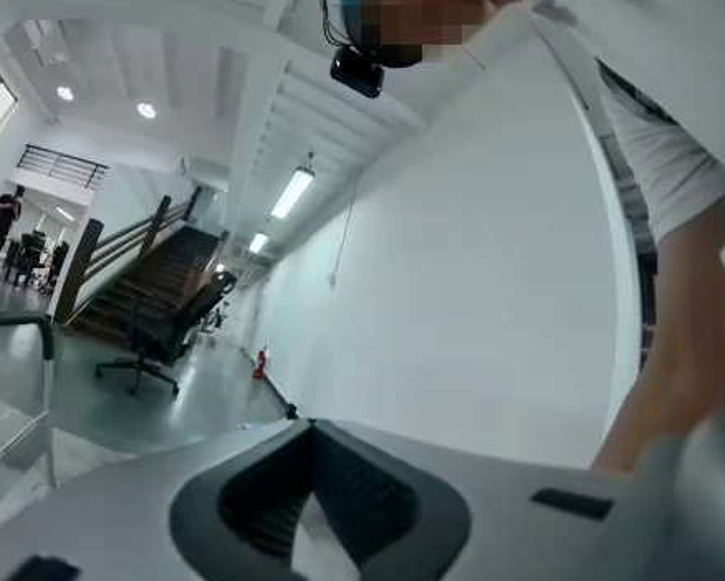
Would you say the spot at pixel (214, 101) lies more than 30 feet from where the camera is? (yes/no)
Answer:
No.
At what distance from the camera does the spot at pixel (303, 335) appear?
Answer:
8.0 feet.
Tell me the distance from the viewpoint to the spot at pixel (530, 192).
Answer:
3.0 feet.
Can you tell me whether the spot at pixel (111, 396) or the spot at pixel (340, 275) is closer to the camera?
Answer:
The spot at pixel (111, 396).
